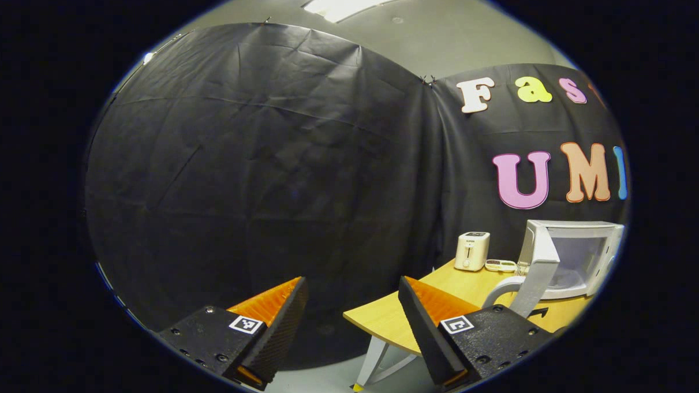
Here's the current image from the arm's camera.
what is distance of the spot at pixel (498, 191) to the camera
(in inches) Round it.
27
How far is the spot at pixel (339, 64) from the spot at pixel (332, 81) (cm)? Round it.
15
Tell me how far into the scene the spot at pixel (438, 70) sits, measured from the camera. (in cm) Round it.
101
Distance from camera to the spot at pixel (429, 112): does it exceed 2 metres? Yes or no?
no
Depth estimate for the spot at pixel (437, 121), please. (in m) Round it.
0.97
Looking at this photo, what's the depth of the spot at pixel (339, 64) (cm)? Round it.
59
